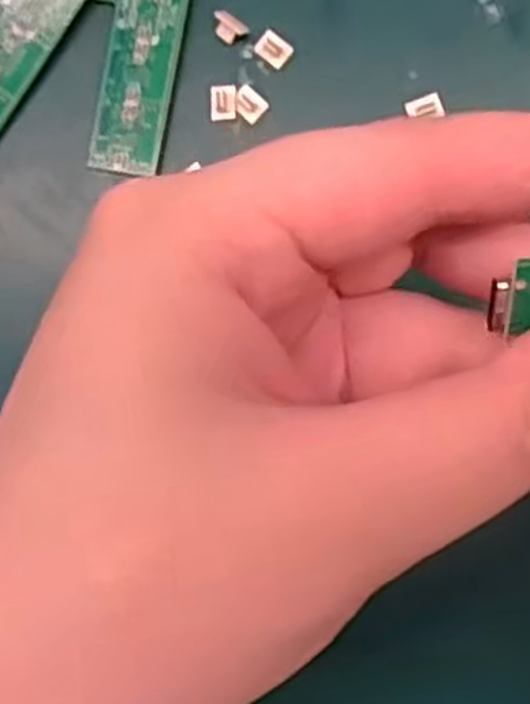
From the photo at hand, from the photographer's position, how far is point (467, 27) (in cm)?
20.9

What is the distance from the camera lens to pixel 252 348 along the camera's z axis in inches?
4.65

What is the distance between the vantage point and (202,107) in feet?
0.697

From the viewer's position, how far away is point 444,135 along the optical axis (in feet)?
0.411

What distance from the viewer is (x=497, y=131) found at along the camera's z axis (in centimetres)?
12.6

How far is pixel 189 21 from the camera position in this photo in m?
0.212

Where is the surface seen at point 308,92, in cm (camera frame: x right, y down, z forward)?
(1.0, -6.1, 21.1)

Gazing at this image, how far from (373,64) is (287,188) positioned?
105 millimetres

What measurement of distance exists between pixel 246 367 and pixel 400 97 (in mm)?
116

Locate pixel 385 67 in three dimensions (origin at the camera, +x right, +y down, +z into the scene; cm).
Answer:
(2.8, -6.7, 21.0)

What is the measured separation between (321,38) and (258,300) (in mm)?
115

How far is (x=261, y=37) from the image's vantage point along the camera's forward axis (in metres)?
0.211

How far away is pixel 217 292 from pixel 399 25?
0.123 meters

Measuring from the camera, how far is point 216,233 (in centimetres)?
11.5

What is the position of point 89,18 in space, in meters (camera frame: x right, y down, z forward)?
(-0.041, -0.079, 0.213)

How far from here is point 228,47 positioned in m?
0.212
